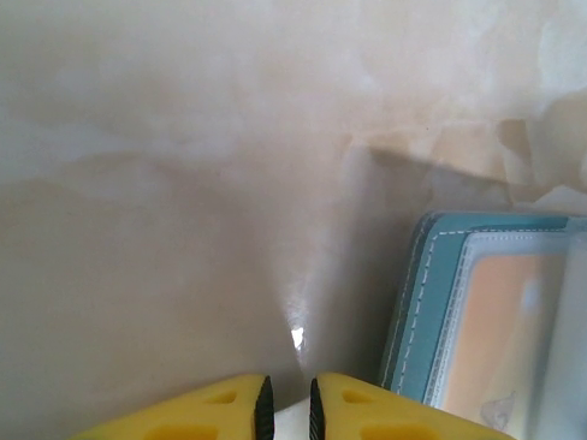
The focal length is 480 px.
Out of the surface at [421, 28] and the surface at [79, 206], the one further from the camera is the surface at [421, 28].
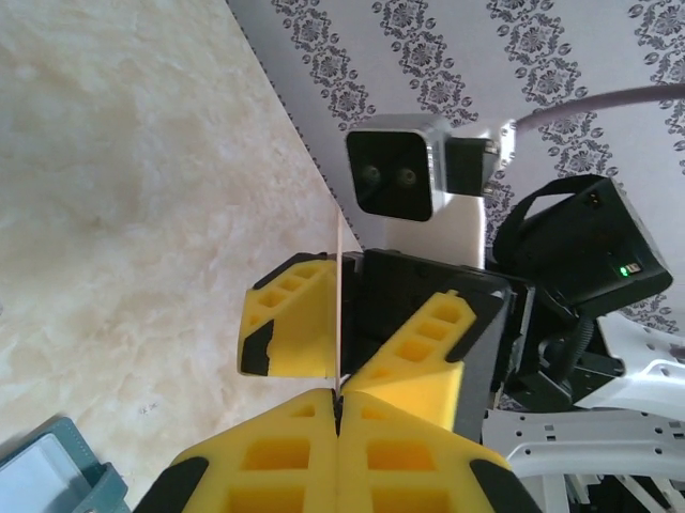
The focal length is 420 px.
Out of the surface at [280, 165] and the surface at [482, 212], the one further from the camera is the surface at [280, 165].
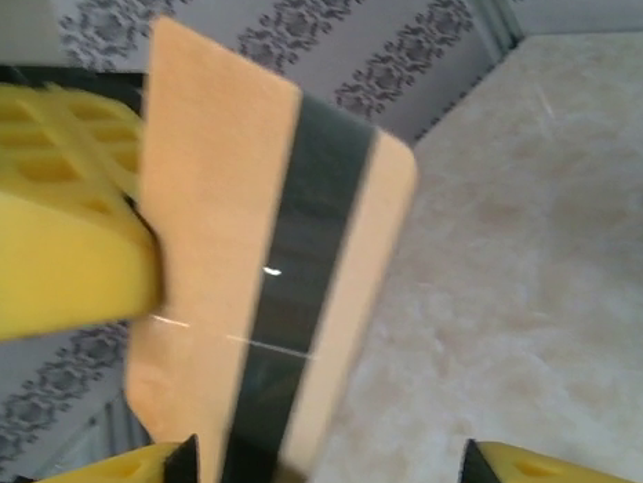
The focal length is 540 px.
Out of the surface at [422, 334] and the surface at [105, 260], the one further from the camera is the surface at [422, 334].
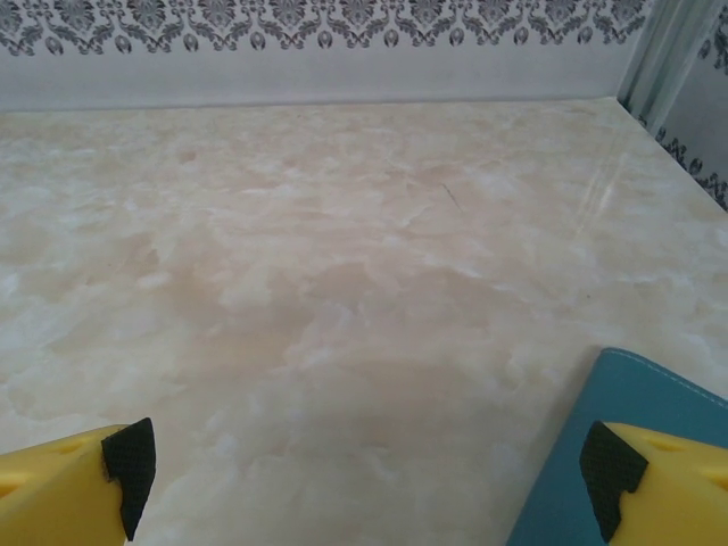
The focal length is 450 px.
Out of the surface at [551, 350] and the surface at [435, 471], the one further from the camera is the surface at [551, 350].
